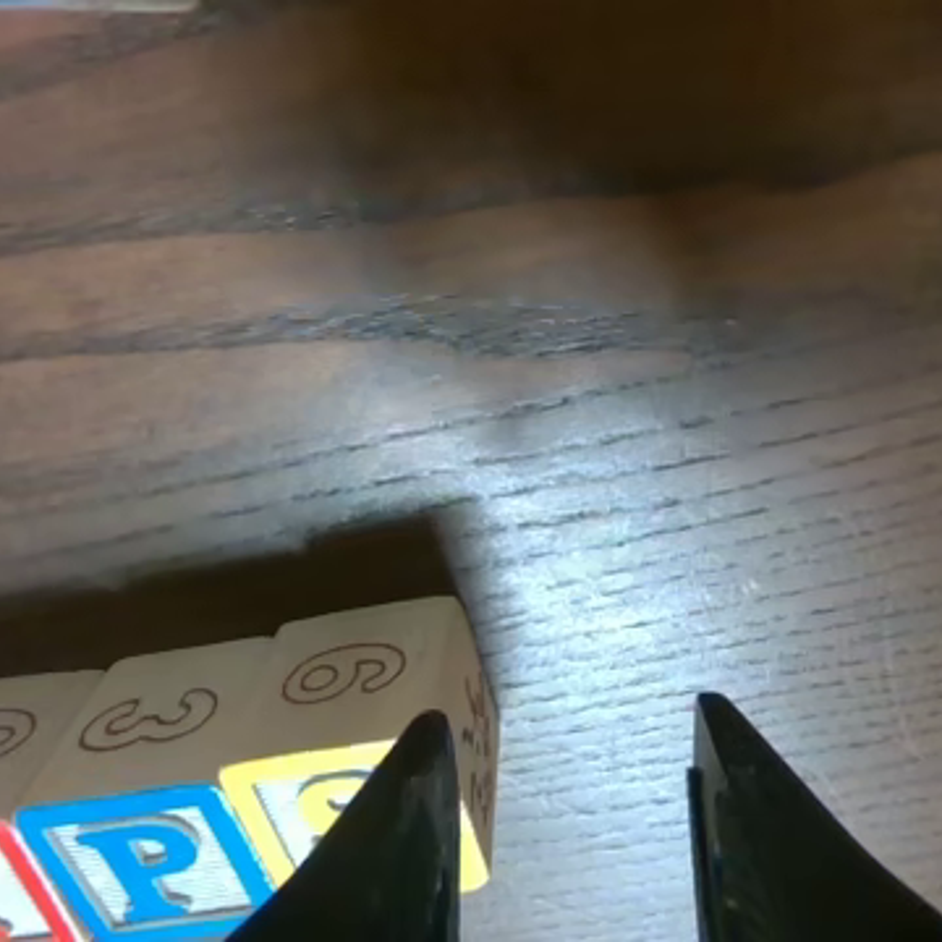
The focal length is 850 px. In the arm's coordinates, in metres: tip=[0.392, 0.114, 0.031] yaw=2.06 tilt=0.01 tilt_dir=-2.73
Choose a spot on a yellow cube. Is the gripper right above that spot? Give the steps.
Yellow cube: pixel (365, 720)
Spot straight below the gripper: (552, 587)
Gap right in the image ≈ -0.025 m
Gap up in the image ≈ -0.006 m
Image right, in the arm's axes = (cos(yaw), sin(yaw)) = (cos(2.06), sin(2.06)) = (-0.470, 0.883)
Image up, in the arm's axes = (-sin(yaw), cos(yaw)) = (-0.883, -0.470)
Move = gap right × image right + gap up × image up = -0.025 × (-0.470, 0.883) + (-0.006) × (-0.883, -0.470) = (0.017, -0.019) m
Goal = tip + move = (0.392, 0.114) + (0.017, -0.019) = (0.409, 0.095) m
Distance to move = √(0.017² + (-0.019)²) = 0.025 m
Lined up (within 0.02 m)? 0.025 ≥ 0.02, so no
